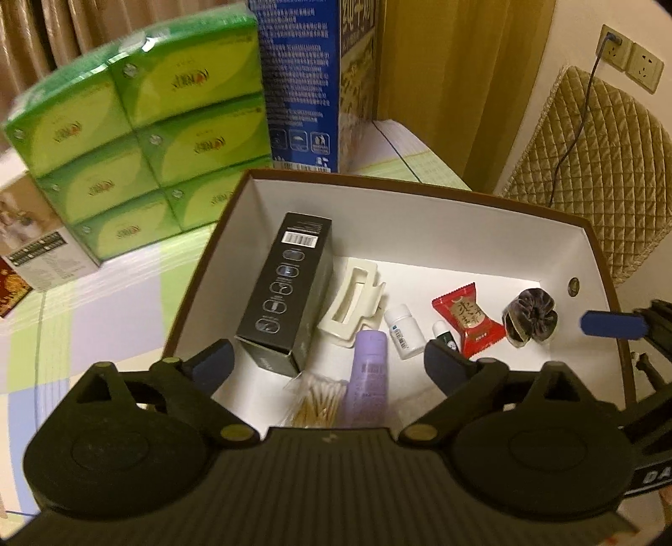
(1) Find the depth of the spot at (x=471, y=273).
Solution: about 0.331 m
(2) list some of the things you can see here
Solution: green tissue packs, blue box, black box, hair clip, purple bottle, cotton swabs, small white bottle, red wrapped snack, scrunchie
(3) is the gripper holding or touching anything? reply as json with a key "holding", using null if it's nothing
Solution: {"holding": null}
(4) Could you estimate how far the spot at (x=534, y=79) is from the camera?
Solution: about 0.572 m
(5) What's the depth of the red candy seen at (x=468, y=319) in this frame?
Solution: about 0.276 m
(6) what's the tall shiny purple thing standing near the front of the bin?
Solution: it's a purple bottle or tube with a cap.
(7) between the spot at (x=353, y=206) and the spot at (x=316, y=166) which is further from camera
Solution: the spot at (x=316, y=166)
